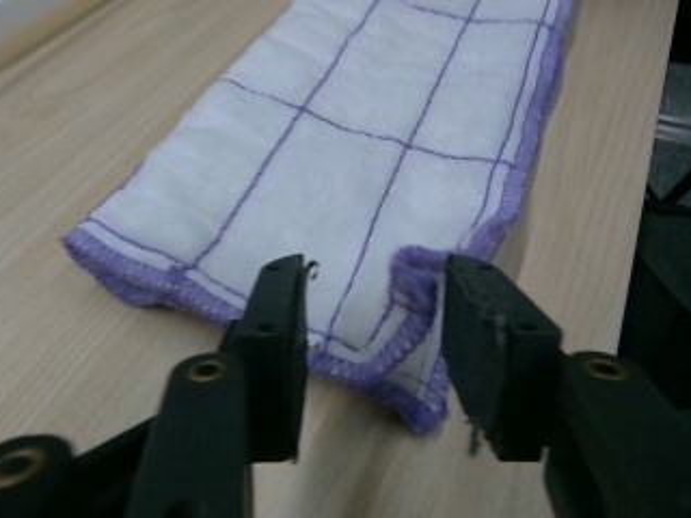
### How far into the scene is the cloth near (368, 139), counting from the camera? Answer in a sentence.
The cloth near (368, 139) sits about 0.180 m away.

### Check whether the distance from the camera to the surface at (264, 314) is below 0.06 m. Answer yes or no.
No.

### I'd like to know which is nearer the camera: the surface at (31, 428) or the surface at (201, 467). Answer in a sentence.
That would be the surface at (201, 467).

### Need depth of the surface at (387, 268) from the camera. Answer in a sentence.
It's about 0.145 m away.

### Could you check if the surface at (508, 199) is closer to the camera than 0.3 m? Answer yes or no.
Yes.

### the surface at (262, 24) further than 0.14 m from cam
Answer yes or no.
Yes.

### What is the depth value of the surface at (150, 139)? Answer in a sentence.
I'd say 0.198 m.

